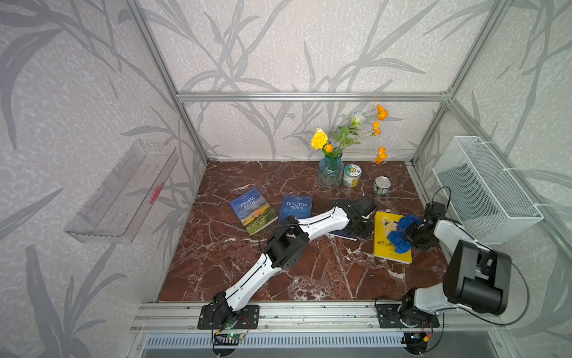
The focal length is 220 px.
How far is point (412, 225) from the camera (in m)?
0.840
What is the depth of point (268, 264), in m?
0.612
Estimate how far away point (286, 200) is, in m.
1.061
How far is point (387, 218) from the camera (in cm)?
98.4
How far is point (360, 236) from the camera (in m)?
0.844
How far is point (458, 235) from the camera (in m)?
0.542
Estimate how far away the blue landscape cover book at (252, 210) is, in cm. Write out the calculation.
Actual size ≈ 15.1 cm
Endpoints: (238, 218), (266, 201)
Apparent size = √((266 - 238)² + (218 - 201)²) = 33 px
Distance = focal length · actual size / apparent size = 220 · 15.1 / 33 = 100.7 cm
